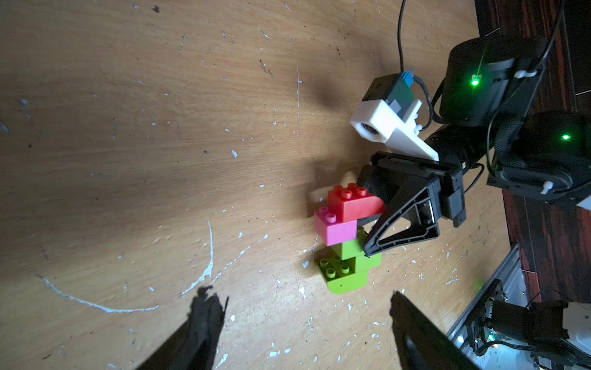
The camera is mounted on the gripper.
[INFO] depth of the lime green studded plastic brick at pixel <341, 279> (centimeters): 21.7
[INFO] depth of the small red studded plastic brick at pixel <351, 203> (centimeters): 20.1
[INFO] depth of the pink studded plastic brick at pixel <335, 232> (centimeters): 20.0
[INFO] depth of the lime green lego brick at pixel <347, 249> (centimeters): 20.9
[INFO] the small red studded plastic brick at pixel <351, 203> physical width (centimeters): 4.7
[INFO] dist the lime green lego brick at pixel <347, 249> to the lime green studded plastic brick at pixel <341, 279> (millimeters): 32
